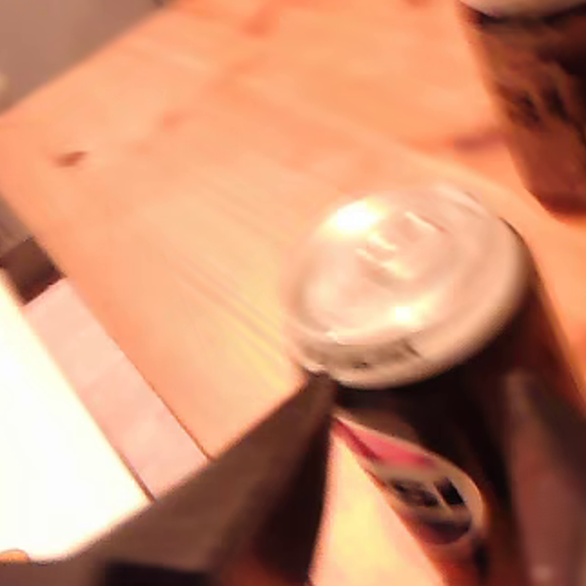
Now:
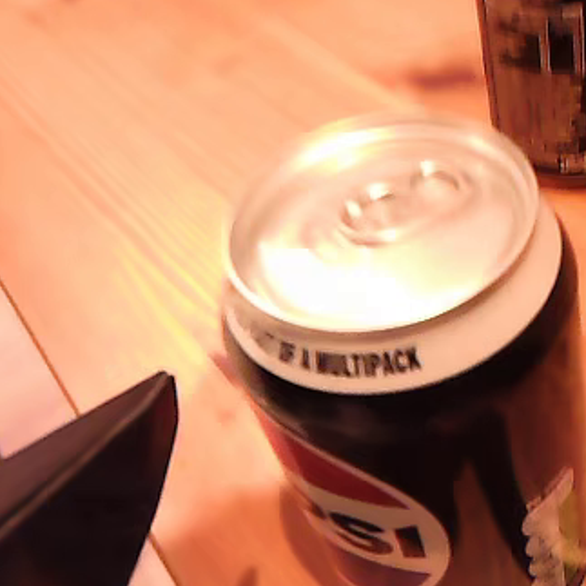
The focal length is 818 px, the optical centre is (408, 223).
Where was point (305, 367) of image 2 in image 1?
[342, 367]
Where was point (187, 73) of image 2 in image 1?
[268, 173]
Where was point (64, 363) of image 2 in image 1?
[197, 424]
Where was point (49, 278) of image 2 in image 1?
[178, 359]
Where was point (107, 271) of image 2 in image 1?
[222, 346]
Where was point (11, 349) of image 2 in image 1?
[156, 420]
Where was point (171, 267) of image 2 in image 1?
[272, 335]
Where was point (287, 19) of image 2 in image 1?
[344, 111]
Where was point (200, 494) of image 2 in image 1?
hidden
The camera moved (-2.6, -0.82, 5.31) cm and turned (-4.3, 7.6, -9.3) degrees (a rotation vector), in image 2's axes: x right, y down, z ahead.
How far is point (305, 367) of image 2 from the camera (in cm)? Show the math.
Match in image 1: (342, 367)
Lens distortion: small
Corrected for the turn = (342, 367) rotated by (4.3, -7.6, 9.3) degrees = (215, 285)
Shift in x = 215 - 305 = -90 px
Pixels from centre = 215 - 408 = -193 px
Depth = (focal length * move right - pixels from centre * move ahead) / shift = (818 * (-2.6) - (-193) * 5.31) / (-90) = (-2126.8 - (-1024.83)) / (-90) = -1101.97 / (-90) = 12.2 cm
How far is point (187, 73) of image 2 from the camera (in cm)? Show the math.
Match in image 1: (268, 173)
Lens distortion: small
Corrected for the turn = (268, 173) rotated by (4.3, -7.6, 9.3) degrees = (167, 77)
Shift in x = 167 - 187 = -20 px
Pixels from centre = 167 - 408 = -241 px
Depth = (focal length * move right - pixels from centre * move ahead) / shift = (818 * (-2.6) - (-241) * 5.31) / (-20) = (-2126.8 - (-1279.71)) / (-20) = -847.09 / (-20) = 42.4 cm
